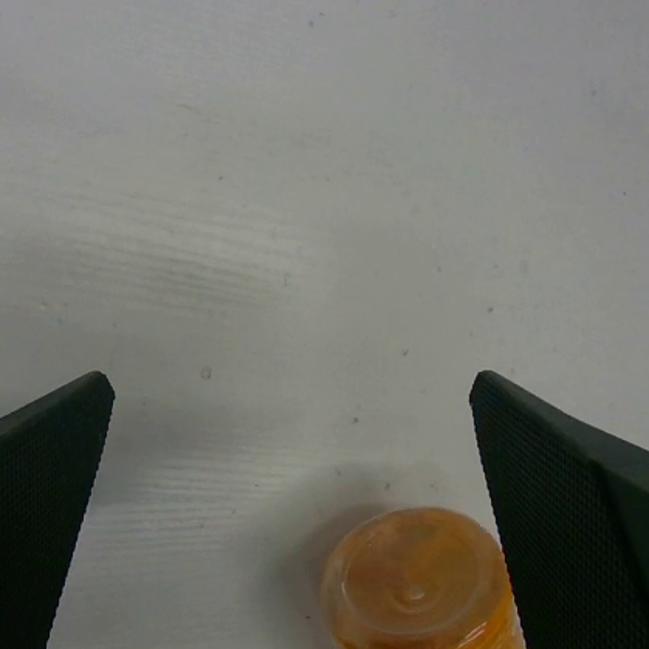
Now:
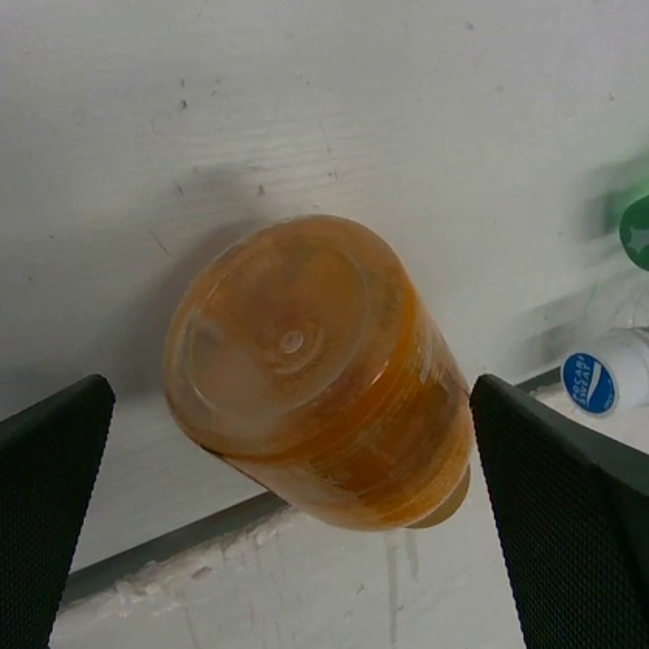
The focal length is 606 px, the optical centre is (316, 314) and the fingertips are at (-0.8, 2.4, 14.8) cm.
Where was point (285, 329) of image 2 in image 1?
[414, 582]
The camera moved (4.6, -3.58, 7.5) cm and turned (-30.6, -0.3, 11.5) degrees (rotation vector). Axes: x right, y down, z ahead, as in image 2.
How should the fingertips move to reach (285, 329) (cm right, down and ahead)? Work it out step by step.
Same point in image 1: (414, 582)
Lens distortion: small
Corrected for the turn = (414, 582) rotated by (30.6, 0.3, -11.5) degrees = (426, 221)
Parallax in x = 426 - 285 = 141 px
Pixels from centre = 426 - 316 = 110 px
Depth = (focal length * move right - pixels from centre * move ahead) / parallax = (606 * 4.6 - 110 * 7.5) / 141 = (2787.6 - 825) / 141 = 1962.6 / 141 = 13.9 cm
Right of the camera = (x - centre x) * depth / focal length = (285 - 316) * 13.9 / 606 = -0.7 cm
Down from the camera = (y - centre y) * depth / focal length = (329 - 314) * 13.9 / 606 = 0.3 cm
Offset = (right, down, depth) - fingertips = (-0.7, 0.3, 13.9) - (-0.8, 2.4, 14.8) = (0.1, -2.1, -0.9) cm
Between the fingers? no
